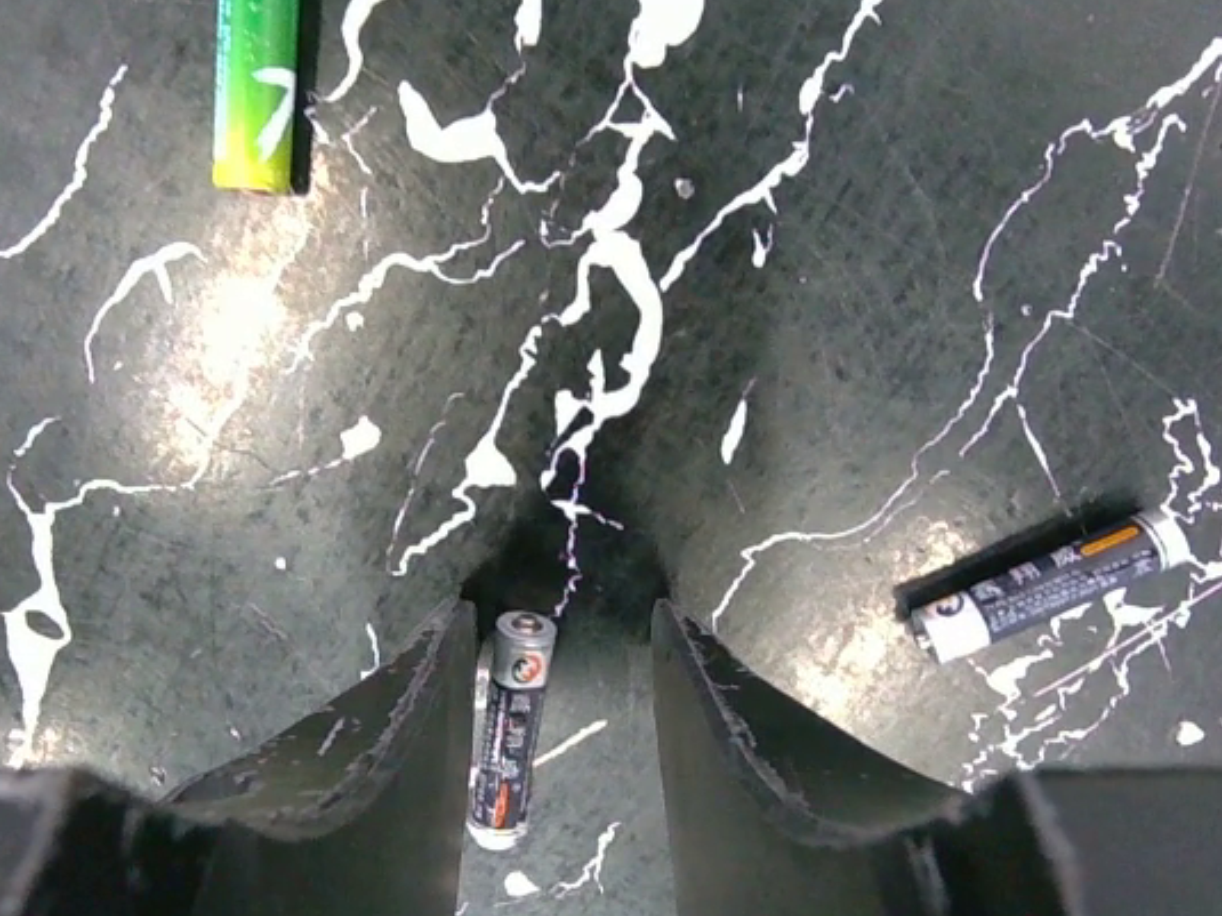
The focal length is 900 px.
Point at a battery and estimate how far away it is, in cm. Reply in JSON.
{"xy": [1145, 544], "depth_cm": 13.9}
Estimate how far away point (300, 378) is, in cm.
13.9
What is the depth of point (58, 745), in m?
0.16
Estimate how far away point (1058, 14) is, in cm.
12.4
